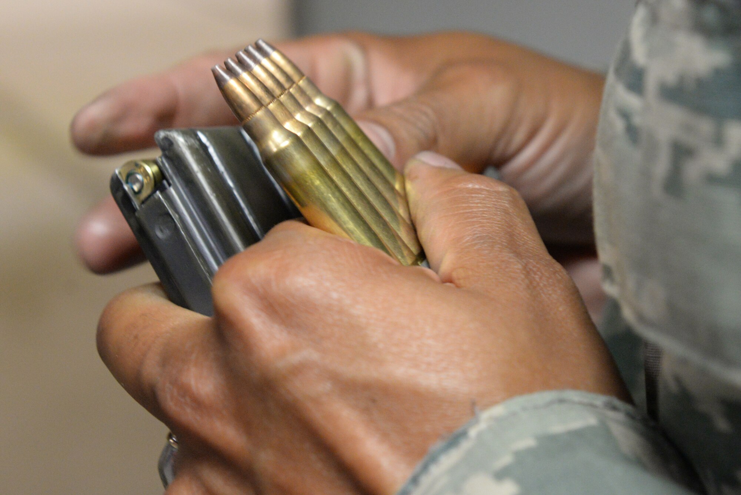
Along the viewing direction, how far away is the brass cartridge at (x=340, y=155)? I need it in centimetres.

17.8

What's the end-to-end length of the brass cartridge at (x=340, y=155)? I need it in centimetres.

5.2

